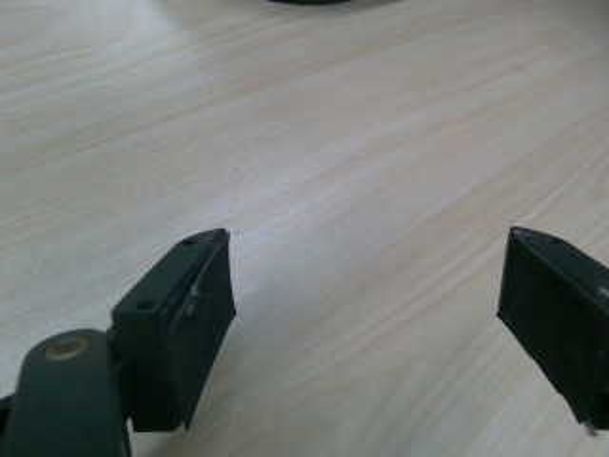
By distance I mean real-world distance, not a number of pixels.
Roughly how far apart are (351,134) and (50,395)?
0.472ft

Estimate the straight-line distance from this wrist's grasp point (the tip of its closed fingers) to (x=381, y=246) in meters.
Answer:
0.05

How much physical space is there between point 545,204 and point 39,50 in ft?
0.71

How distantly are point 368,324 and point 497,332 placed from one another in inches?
2.10

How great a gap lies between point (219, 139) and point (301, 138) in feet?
0.11

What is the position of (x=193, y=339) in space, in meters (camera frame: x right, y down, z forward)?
(-0.021, 0.021, 0.079)

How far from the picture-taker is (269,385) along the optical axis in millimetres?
128

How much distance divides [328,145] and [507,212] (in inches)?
3.36

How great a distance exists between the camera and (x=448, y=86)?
0.20m

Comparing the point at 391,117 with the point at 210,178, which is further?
the point at 391,117

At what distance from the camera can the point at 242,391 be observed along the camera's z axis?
0.413 feet

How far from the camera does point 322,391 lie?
0.431ft

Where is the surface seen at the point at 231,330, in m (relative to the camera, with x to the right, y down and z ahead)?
(-0.023, 0.032, 0.132)

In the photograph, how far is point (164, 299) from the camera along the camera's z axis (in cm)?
7.0

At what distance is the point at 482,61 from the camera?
217mm

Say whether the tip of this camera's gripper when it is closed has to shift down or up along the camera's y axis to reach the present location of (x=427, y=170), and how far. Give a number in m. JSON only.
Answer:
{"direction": "up", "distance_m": 0.033}

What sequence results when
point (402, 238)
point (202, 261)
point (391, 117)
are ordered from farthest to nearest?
1. point (391, 117)
2. point (402, 238)
3. point (202, 261)

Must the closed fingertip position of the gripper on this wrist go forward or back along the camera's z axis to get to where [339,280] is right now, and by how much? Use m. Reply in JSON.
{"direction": "forward", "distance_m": 0.035}

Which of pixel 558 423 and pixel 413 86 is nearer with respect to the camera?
pixel 558 423

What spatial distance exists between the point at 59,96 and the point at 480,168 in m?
0.17

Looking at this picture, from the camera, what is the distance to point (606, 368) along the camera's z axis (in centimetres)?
6.4

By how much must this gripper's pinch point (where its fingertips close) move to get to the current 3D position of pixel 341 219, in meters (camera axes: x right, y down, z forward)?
(-0.002, -0.011, 0.045)

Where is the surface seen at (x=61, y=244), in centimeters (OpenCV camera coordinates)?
(-7.4, 0.5, 13.0)

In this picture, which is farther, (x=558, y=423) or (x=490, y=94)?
(x=490, y=94)

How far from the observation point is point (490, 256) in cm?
16.8

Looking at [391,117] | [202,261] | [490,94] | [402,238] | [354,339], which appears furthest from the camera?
[490,94]

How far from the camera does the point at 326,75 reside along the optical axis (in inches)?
7.28
